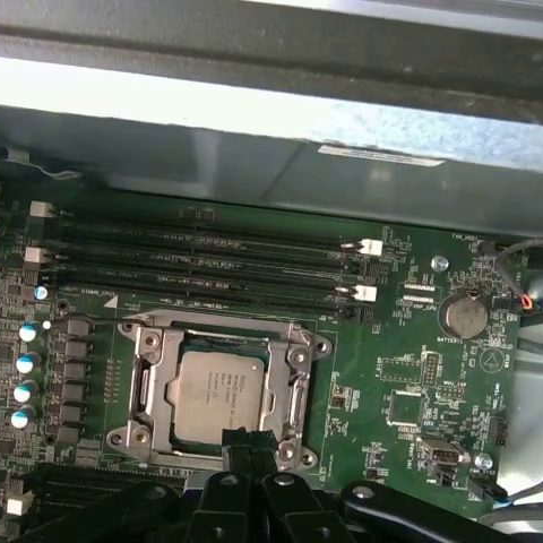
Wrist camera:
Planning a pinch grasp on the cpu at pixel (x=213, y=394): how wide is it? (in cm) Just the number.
4.5
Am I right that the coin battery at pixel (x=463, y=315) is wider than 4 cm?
nope
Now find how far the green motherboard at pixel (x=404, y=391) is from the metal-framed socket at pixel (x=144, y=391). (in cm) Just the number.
12.8
